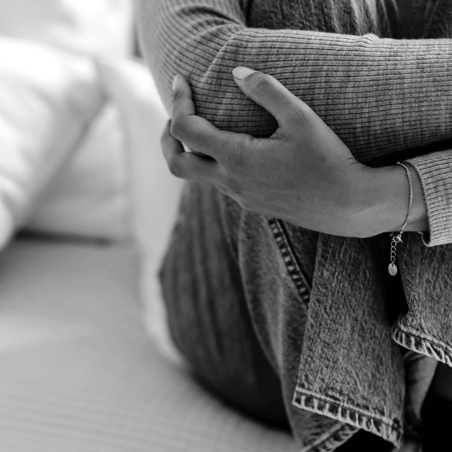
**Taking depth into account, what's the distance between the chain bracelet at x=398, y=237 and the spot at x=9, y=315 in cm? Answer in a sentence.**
The real-world distance between the chain bracelet at x=398, y=237 and the spot at x=9, y=315 is approximately 44.0cm.

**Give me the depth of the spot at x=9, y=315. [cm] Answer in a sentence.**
The spot at x=9, y=315 sits 93.6cm from the camera.

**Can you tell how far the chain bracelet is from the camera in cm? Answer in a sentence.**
The chain bracelet has a depth from the camera of 65.7cm.

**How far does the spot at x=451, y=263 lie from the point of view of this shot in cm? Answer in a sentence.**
From the viewpoint of this photo, the spot at x=451, y=263 is 65.8cm away.

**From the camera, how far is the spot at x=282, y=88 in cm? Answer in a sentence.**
The distance between the lens and the spot at x=282, y=88 is 64.2cm.

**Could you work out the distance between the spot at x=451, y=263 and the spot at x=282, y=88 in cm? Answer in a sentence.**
The distance from the spot at x=451, y=263 to the spot at x=282, y=88 is 16.5cm.

